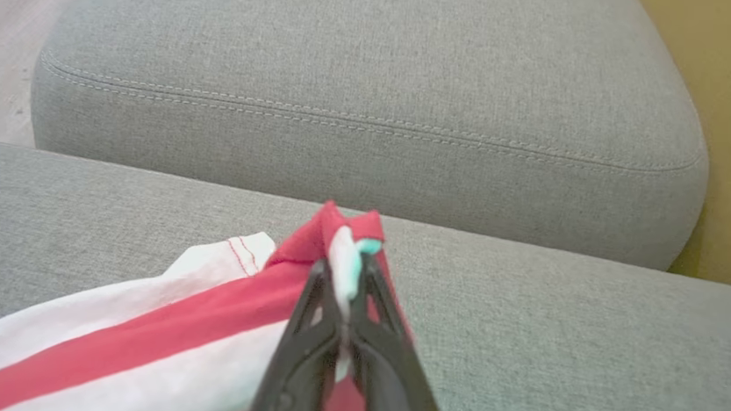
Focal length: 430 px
**What's the camera depth reading for the point at (x=46, y=299)?**
Approx. 14.8 cm.

**Which is farther out, the point at (x=526, y=28) or the point at (x=95, y=228)?**
The point at (x=526, y=28).

**I'd like to know how much farther the point at (x=487, y=212) is than the point at (x=618, y=310) from where the camera is.**
Approx. 13.1 cm.

**Could you check if the point at (x=526, y=204) is closer to the camera than 20 cm?**
No.

**how far away is the point at (x=404, y=10) from the camera in this shot**
Approx. 35.0 cm.

